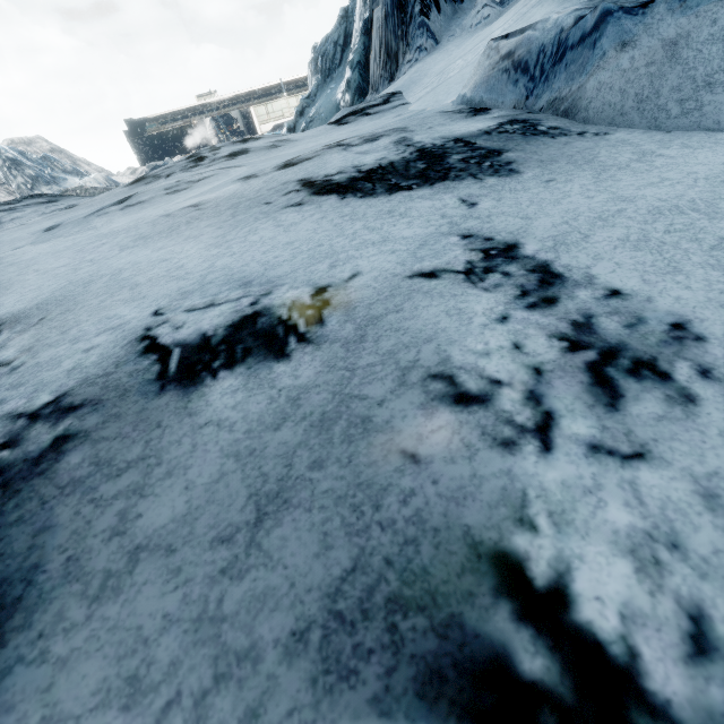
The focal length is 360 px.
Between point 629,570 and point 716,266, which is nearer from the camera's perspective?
point 629,570

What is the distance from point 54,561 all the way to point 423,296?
938 millimetres

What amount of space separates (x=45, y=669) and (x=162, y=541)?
0.64 ft

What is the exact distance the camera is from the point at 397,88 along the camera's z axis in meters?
8.09

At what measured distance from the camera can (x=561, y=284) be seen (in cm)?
97

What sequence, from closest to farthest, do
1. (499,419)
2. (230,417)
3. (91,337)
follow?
(499,419) → (230,417) → (91,337)

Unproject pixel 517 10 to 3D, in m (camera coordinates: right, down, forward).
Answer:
(2.81, -6.35, 6.55)

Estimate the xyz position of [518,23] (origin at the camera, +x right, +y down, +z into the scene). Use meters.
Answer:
(2.54, -5.50, 5.88)

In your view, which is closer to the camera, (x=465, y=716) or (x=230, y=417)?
(x=465, y=716)

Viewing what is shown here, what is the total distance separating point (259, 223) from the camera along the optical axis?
5.83 ft

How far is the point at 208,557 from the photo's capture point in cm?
58

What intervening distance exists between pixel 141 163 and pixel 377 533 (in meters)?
52.9

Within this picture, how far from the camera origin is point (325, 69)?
13.8 meters

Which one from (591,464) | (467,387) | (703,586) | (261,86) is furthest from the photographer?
(261,86)

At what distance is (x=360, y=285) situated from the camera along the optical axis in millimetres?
1082

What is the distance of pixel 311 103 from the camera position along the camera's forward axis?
13844mm

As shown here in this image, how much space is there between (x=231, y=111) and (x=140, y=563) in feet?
163

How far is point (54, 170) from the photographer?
31.4m

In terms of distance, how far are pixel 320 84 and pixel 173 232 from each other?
50.2 ft

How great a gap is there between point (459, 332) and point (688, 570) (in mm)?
552

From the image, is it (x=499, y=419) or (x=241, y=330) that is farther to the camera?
(x=241, y=330)

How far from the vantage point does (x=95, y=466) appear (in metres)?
0.74

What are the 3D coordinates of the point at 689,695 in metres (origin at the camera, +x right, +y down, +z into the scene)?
(0.34, 0.34, 0.37)
